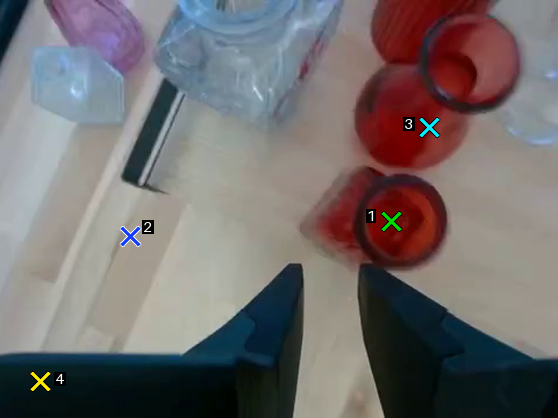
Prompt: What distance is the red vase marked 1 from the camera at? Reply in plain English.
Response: It's about 5.5 inches away.

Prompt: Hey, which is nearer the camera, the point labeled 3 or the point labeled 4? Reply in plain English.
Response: Should be the point labeled 4.

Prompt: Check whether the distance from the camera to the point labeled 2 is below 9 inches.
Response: no

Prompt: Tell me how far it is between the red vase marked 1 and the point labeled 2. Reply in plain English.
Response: About 12.9 inches apart.

